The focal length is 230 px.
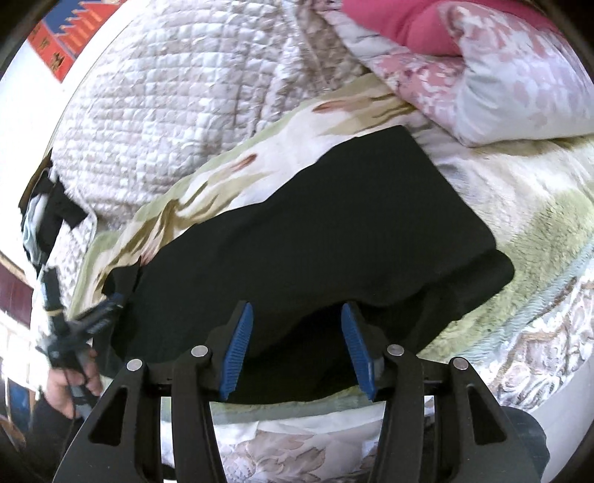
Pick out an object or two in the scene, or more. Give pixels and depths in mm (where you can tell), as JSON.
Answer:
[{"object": "pink floral pillow", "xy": [501, 82]}, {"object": "pants", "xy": [315, 237], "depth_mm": 167}]

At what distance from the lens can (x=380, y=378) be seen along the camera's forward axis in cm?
6.5

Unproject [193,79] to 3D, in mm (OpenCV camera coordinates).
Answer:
(-216, -359, 350)

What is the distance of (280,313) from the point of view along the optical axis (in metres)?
0.146

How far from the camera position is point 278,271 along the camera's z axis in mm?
169

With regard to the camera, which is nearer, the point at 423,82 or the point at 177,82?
the point at 423,82

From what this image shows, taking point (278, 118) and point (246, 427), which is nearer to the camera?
point (246, 427)

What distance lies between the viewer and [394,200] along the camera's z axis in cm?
14.8

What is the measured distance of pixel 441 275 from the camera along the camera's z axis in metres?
0.109

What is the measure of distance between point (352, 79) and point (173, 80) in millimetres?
400

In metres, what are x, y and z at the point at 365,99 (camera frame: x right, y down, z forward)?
(0.114, -0.244, 0.303)

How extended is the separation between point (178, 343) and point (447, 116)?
0.362m

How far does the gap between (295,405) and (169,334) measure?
5.59 inches

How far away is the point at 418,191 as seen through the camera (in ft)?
0.466

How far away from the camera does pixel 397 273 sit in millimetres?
124

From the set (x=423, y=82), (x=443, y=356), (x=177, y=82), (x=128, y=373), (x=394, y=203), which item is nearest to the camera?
(x=128, y=373)

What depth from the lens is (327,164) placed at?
0.196 metres

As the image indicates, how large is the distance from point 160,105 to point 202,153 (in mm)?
176
